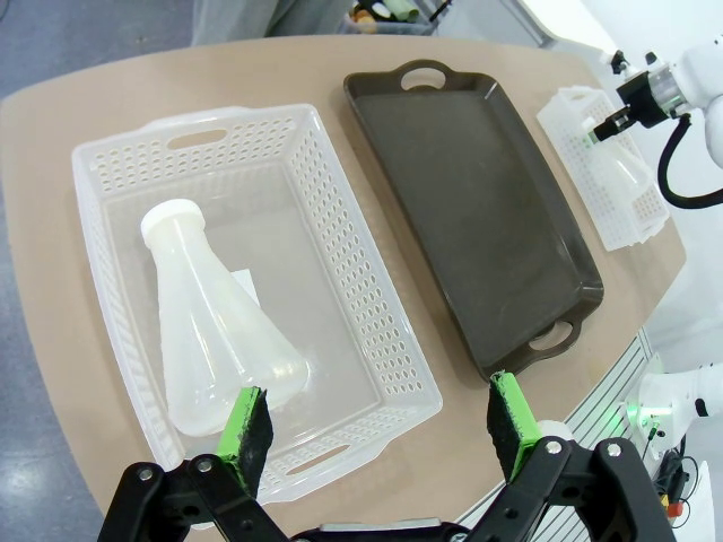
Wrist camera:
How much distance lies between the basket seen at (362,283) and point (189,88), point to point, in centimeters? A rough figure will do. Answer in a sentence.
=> A straight line from the basket seen at (362,283) to point (189,88) would be 28cm long.
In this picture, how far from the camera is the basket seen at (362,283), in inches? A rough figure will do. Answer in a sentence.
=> The basket seen at (362,283) has a depth from the camera of 14in.
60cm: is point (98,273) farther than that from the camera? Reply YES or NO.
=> NO.
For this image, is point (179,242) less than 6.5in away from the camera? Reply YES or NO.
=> NO.
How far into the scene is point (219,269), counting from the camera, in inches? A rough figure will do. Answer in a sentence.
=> From where the picture was taken, point (219,269) is about 11in away.
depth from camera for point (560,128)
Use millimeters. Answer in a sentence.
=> The camera is separated from point (560,128) by 595mm.
